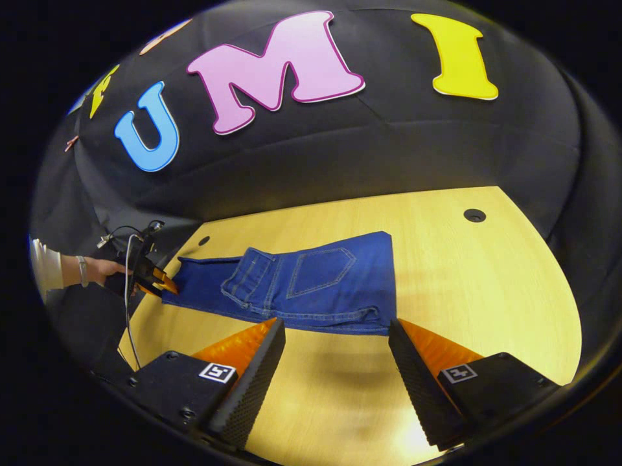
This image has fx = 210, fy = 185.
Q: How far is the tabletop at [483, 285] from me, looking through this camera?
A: 0.263 m.
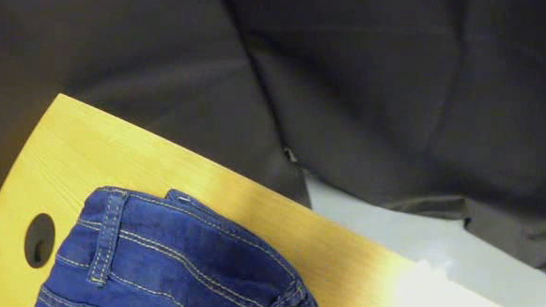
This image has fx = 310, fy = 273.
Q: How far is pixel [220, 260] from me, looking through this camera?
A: 0.137 m.
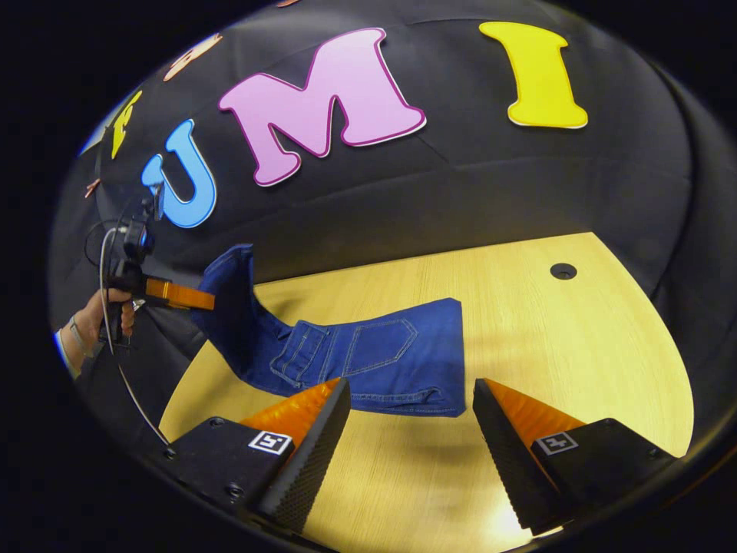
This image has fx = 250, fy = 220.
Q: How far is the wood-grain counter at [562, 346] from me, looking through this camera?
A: 0.277 m.
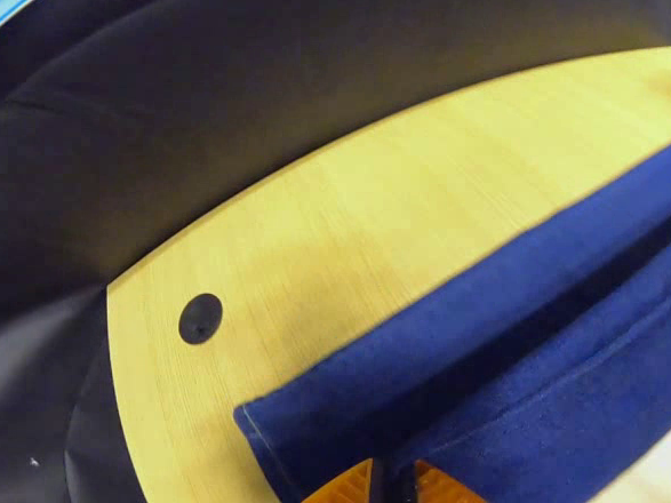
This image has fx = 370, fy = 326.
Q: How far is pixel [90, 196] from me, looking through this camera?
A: 0.278 m.
